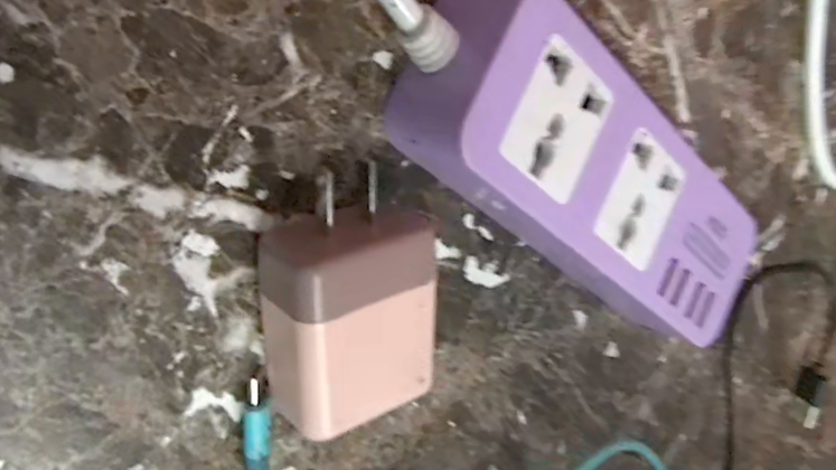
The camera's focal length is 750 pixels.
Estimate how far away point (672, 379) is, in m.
0.327
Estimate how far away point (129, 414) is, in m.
0.179
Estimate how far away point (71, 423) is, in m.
0.171
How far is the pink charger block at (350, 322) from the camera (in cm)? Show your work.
Actual span ≈ 4.5 cm
Edge pixels: (259, 325), (435, 320)
Span in the image = √((435 - 259)² + (325 - 320)²) = 176 px
Depth = focal length × actual span / span in the image = 750 × 4.5 / 176 = 19.2 cm
